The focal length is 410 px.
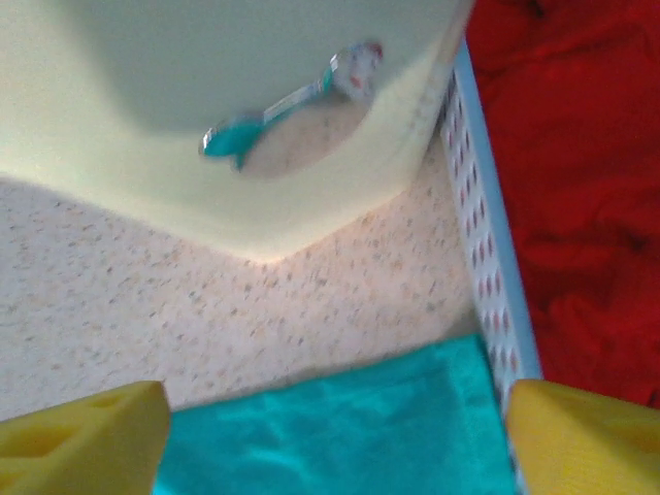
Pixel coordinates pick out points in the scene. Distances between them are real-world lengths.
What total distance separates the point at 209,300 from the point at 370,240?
9.4 centimetres

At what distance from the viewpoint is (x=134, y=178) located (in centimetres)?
8.9

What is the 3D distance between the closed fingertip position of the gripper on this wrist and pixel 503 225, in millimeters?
77

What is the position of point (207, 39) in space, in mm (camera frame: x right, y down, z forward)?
(-20, -34, 64)

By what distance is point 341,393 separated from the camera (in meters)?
0.202

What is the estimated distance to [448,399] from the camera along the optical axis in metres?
0.193

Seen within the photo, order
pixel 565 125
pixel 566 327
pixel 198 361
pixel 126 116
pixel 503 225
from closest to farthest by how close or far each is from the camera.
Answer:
1. pixel 126 116
2. pixel 503 225
3. pixel 566 327
4. pixel 565 125
5. pixel 198 361

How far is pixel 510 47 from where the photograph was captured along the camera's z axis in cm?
19.4

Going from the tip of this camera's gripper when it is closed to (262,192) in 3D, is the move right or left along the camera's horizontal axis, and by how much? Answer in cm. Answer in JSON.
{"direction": "left", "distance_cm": 2.3}

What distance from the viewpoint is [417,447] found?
19.2 centimetres

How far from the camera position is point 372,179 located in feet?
0.562

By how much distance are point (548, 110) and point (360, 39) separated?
0.147 metres

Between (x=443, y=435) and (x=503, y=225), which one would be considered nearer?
(x=503, y=225)

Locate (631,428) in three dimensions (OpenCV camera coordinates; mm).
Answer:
(53, 31, 70)

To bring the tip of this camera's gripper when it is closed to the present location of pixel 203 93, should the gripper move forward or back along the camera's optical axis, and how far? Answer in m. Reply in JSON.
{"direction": "back", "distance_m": 0.018}

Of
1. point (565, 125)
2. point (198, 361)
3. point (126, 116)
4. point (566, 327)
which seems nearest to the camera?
point (126, 116)

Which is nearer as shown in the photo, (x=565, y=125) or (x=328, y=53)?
(x=328, y=53)

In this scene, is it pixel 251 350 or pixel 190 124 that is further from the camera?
pixel 251 350

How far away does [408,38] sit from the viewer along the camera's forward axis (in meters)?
0.092

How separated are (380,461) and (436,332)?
0.223 feet

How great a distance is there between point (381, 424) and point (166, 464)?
0.113 metres

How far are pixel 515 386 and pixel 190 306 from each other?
17.7 cm

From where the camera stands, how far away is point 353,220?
0.708 feet

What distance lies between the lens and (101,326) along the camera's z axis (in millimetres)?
226

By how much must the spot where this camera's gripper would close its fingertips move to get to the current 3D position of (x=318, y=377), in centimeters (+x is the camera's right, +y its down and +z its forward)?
(-0.8, 3.0, 11.3)

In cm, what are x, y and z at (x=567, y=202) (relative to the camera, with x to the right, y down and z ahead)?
(10.7, -2.2, 18.1)

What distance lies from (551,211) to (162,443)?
0.177 meters
